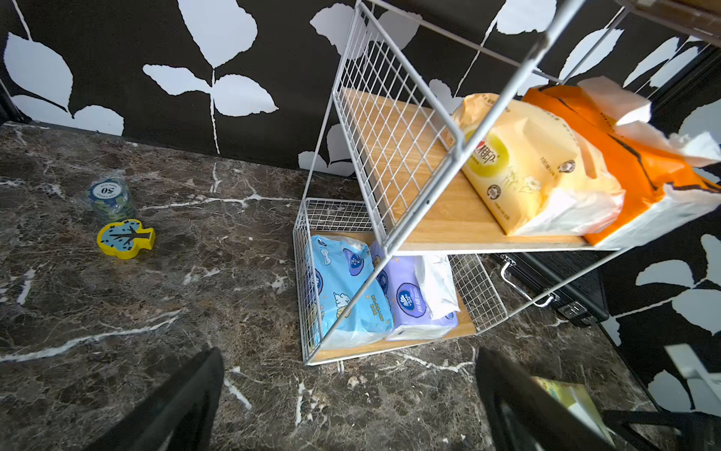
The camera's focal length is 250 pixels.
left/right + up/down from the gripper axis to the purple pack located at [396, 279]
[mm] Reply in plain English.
To center the purple pack located at [396, 279] on the tool axis, the gripper moves 60 millimetres right and 144 millimetres down.
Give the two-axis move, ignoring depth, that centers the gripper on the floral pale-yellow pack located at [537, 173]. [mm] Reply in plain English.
The in-plane displacement between the gripper axis and the floral pale-yellow pack located at [537, 173] amounts to 134 millimetres right and 32 millimetres up.
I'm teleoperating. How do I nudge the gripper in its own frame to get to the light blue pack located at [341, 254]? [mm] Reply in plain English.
The fingertips will meet the light blue pack located at [341, 254] after a gripper-frame move of 18 millimetres left, 123 millimetres down and 247 millimetres forward.
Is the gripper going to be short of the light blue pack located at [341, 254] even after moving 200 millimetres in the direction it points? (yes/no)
yes
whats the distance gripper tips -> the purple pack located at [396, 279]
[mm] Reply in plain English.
Measured from the fingertips, the purple pack located at [396, 279] is 269 millimetres away.
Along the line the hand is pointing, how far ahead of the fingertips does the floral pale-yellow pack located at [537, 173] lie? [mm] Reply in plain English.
To be level with the floral pale-yellow pack located at [537, 173], the gripper must still advance 117 millimetres.
